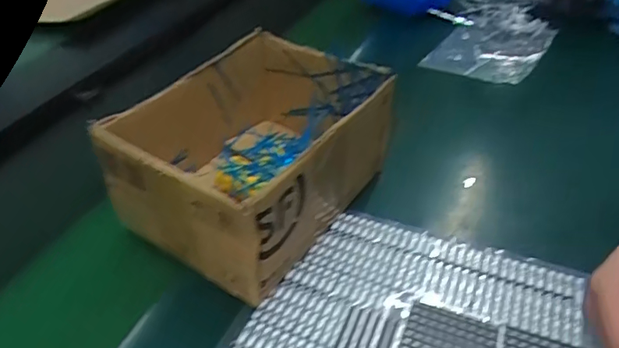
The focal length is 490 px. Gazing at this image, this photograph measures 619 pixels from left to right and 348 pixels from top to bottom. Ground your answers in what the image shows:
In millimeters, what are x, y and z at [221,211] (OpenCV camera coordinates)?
(-55, 23, 303)

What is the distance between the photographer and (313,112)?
48.4cm

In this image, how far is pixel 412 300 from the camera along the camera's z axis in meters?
0.350

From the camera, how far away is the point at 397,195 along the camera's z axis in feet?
2.812

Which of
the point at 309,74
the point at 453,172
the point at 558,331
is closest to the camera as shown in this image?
the point at 558,331

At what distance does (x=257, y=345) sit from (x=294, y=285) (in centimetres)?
5.5

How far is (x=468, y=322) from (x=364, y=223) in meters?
0.119

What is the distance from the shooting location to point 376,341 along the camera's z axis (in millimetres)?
330

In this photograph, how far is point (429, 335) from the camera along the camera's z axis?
0.329 metres

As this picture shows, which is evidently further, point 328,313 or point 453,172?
point 453,172

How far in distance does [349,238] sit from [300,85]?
159 millimetres

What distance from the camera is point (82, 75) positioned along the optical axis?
902mm

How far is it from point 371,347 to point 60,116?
1.703 ft

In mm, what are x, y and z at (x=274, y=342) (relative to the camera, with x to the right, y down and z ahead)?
(-24, 116, 332)

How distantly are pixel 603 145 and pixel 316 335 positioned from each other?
725 millimetres

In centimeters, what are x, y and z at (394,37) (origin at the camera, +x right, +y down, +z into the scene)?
(13.5, -21.6, 76.6)

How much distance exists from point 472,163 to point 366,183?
1.365ft

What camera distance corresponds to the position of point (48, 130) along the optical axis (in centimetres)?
64.7

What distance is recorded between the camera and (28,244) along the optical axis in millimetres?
698

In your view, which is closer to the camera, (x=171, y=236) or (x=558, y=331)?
(x=558, y=331)

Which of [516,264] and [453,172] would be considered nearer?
[516,264]

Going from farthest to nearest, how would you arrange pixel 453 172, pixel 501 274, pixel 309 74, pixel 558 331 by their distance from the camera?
pixel 453 172, pixel 309 74, pixel 501 274, pixel 558 331

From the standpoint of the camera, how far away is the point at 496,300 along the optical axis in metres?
0.347
